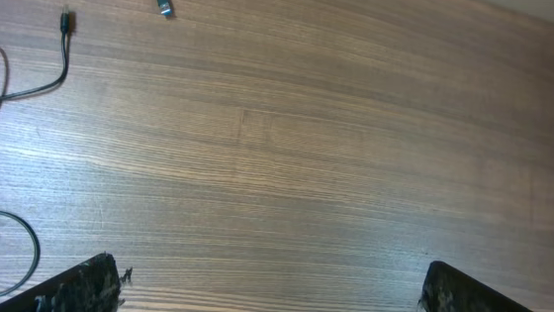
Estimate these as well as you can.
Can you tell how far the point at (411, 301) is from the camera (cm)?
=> Approx. 42.1 cm
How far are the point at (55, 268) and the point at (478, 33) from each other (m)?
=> Approx. 0.694 m
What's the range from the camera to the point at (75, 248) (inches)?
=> Approx. 13.1 in
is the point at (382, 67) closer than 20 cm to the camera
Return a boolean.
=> False
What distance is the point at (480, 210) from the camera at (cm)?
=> Approx. 47.8 cm
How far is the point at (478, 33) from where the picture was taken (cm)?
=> Approx. 54.6 cm
